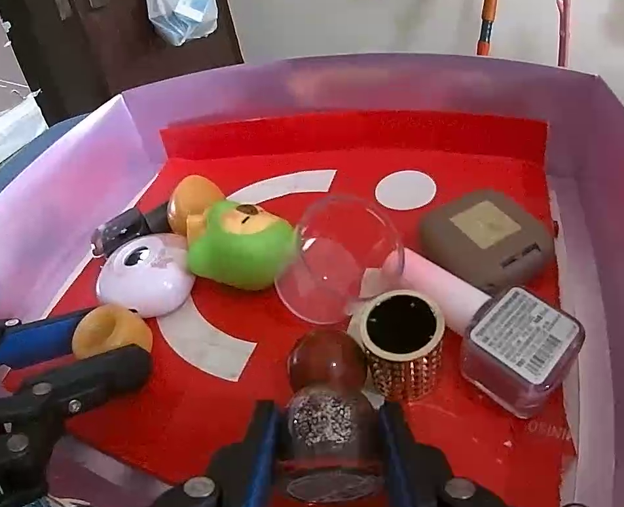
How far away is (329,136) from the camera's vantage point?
24.0 cm

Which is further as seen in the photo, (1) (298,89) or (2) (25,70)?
(2) (25,70)

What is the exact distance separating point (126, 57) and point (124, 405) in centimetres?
81.2

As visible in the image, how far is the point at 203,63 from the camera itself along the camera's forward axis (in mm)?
1087

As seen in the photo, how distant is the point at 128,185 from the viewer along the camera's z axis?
0.288 m

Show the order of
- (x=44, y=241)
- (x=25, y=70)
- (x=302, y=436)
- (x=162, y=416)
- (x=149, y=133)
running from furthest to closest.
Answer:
1. (x=25, y=70)
2. (x=149, y=133)
3. (x=44, y=241)
4. (x=162, y=416)
5. (x=302, y=436)

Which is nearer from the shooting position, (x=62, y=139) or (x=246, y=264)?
(x=246, y=264)

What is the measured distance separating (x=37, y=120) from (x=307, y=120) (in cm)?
72.7

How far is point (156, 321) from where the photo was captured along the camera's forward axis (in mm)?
178

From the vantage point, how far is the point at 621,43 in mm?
787

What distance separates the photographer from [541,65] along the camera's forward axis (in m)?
0.167

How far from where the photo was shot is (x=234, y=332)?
165 millimetres

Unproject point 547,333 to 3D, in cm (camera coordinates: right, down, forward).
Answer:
(7.4, 2.3, 10.9)

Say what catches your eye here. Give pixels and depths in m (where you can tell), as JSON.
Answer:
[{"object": "glitter bottle", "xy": [331, 433], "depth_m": 0.096}, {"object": "round brown cap", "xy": [326, 357], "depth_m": 0.121}, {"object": "pink polish bottle", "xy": [519, 350], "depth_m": 0.108}, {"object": "clear glass dome", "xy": [336, 256]}, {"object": "taupe case", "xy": [487, 236], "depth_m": 0.149}, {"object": "gold studded ring", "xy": [405, 345]}]

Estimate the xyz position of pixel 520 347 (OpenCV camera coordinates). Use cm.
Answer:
(6.4, 2.7, 10.8)

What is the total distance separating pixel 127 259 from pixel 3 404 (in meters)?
0.098

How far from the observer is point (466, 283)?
5.36 inches

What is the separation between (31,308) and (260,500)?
0.711ft
